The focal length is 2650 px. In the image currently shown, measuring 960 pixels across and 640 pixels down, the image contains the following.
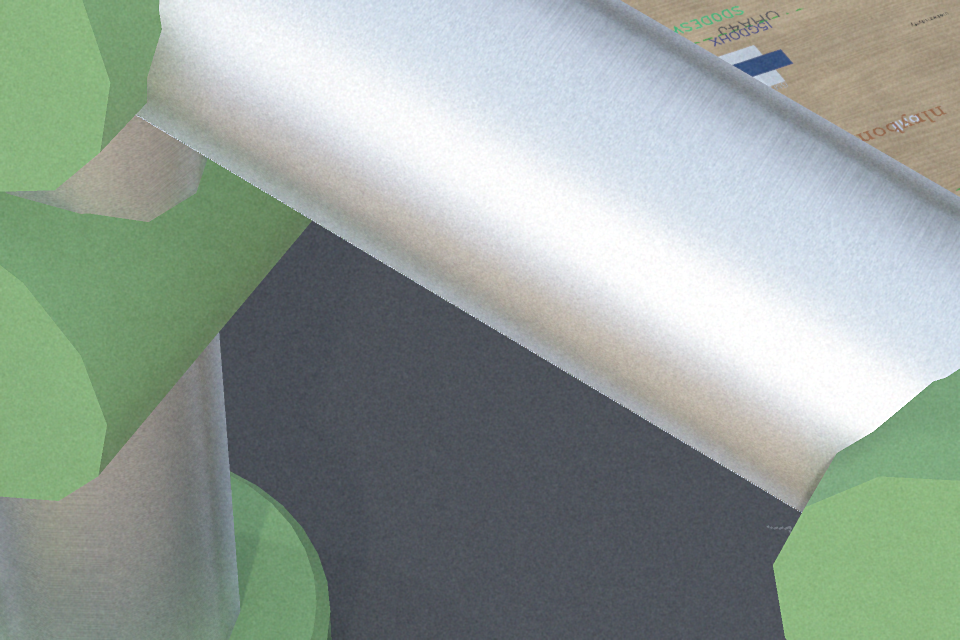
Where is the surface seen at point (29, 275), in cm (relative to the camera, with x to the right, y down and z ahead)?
(-10.3, -1.0, 60.4)

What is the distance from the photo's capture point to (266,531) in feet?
2.660

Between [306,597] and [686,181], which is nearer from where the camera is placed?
[686,181]

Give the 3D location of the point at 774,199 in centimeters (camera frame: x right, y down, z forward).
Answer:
(6.0, -2.4, 53.5)

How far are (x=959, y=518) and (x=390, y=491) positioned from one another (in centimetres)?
38.1

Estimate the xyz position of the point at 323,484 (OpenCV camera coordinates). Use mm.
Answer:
(-51, 54, 869)

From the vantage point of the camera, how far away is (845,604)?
541 millimetres

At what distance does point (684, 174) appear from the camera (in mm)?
536

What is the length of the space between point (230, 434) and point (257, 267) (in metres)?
0.216

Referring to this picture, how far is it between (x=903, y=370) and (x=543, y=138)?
8.6 centimetres

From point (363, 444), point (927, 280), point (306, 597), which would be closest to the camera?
point (927, 280)

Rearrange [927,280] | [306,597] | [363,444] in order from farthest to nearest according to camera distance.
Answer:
[363,444] > [306,597] > [927,280]

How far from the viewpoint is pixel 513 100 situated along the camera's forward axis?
538 mm

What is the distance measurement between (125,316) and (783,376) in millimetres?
170

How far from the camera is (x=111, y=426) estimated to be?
0.628 m

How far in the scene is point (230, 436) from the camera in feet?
2.897

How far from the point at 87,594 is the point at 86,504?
0.128 ft

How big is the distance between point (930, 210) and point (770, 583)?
32.0cm

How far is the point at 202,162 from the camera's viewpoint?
2.101 feet

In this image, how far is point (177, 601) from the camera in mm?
741

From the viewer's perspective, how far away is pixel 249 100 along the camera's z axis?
551 mm

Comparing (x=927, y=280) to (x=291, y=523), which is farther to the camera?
(x=291, y=523)

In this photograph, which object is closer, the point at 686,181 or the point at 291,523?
the point at 686,181
